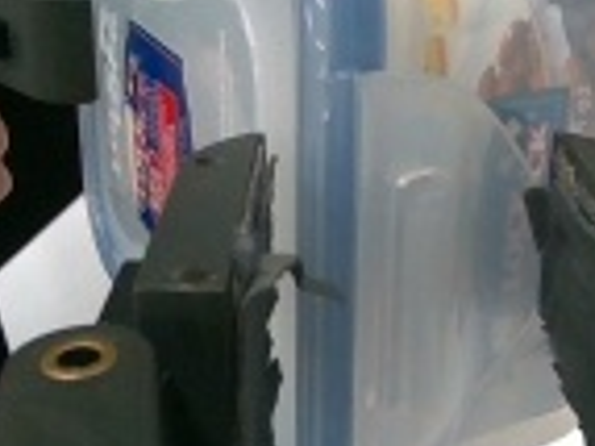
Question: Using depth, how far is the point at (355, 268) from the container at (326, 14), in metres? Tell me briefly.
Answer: Around 0.027 m.

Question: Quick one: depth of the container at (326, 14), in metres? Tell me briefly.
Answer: Looks like 0.090 m.

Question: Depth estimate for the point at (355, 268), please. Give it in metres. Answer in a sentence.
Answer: It's 0.097 m away.

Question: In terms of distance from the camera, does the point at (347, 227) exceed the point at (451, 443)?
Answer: No

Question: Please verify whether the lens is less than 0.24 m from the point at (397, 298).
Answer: Yes

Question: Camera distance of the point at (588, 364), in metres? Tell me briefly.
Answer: 0.089 m from the camera.

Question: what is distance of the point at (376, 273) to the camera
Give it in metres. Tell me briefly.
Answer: Maybe 0.099 m.

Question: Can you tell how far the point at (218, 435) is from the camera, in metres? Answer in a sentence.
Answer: It's 0.074 m away.

